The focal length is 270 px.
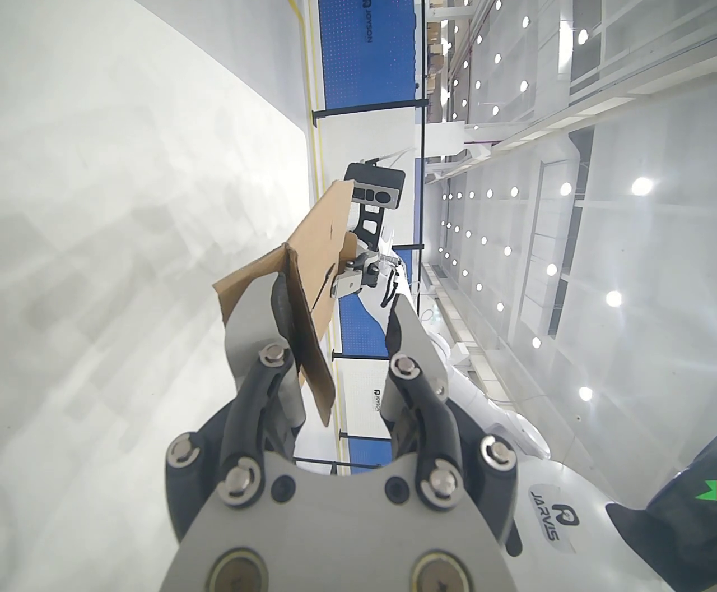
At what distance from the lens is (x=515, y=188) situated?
525.5 centimetres

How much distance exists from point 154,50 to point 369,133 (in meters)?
2.893

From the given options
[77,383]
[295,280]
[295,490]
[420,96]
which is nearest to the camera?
[295,490]

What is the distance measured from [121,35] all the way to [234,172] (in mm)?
183

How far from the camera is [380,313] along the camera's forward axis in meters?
0.471

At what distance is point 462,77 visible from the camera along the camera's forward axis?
550.9 cm

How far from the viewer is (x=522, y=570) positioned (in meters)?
0.305

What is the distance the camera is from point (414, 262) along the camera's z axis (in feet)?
9.546

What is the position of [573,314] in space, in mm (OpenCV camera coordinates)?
(3648, 219, 4070)

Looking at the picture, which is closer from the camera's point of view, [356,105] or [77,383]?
[77,383]

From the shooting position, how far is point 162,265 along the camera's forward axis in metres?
0.248

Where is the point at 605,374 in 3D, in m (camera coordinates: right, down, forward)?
(3.691, 1.026, 3.521)

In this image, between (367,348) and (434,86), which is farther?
(434,86)

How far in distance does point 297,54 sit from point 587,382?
5.504 m

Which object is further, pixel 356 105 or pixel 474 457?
pixel 356 105

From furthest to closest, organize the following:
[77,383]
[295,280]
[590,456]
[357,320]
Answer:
[590,456], [357,320], [77,383], [295,280]

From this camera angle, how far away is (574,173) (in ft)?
12.969

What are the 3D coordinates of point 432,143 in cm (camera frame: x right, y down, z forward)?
(168.2, -295.1, 492.1)

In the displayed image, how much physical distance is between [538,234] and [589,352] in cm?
219.2

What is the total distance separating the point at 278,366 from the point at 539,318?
5.875 metres

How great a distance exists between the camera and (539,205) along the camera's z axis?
468.7cm

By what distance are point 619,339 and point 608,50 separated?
12.108ft

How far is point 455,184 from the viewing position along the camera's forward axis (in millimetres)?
6681
